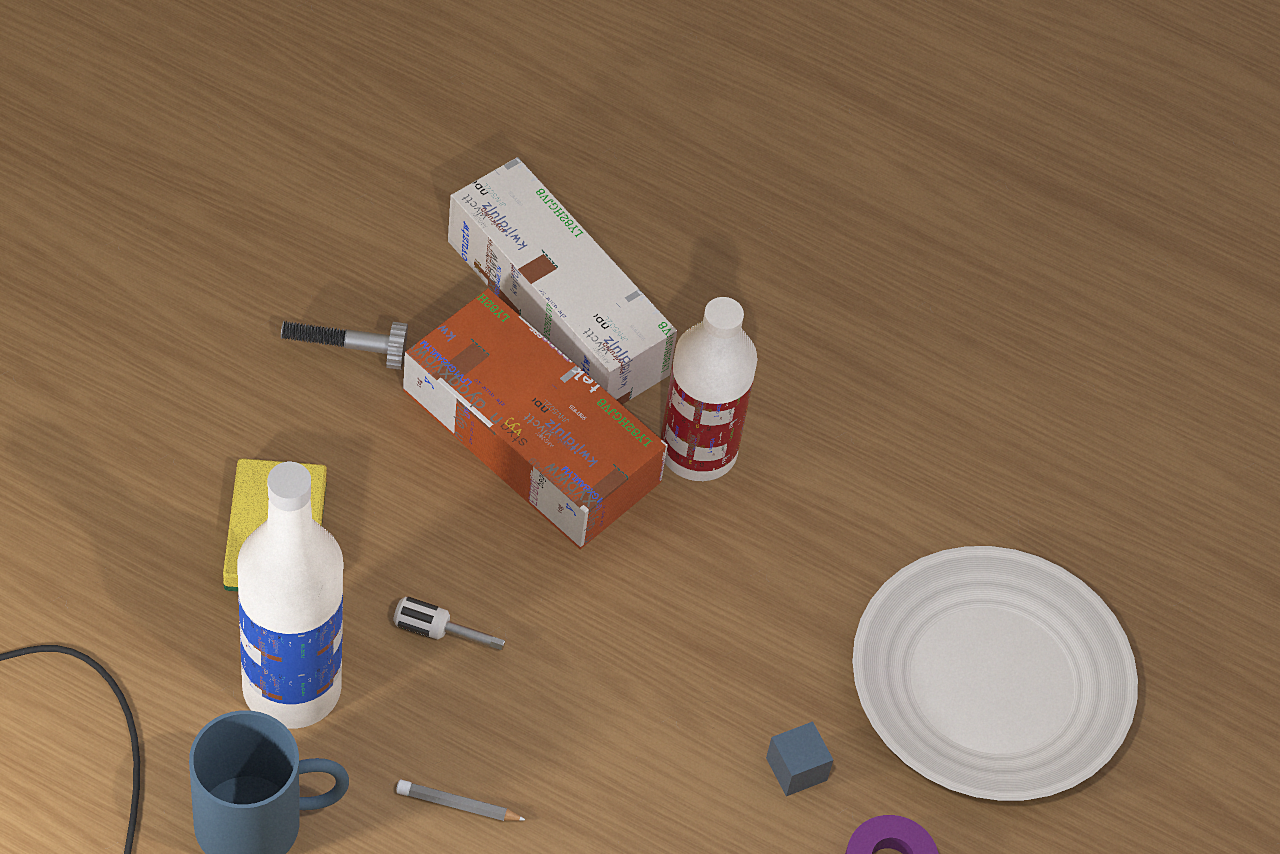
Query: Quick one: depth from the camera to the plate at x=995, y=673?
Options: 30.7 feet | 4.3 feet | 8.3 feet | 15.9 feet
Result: 8.3 feet
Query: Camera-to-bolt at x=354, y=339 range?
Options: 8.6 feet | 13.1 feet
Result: 8.6 feet
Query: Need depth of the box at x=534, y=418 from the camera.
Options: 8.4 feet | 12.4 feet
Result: 8.4 feet
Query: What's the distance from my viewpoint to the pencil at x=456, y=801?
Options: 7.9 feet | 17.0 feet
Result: 7.9 feet
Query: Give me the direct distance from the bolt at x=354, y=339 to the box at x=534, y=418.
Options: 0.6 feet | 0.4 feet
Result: 0.6 feet
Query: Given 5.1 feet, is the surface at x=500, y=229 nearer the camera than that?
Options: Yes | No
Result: No
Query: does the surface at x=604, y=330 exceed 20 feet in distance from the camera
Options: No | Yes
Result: No
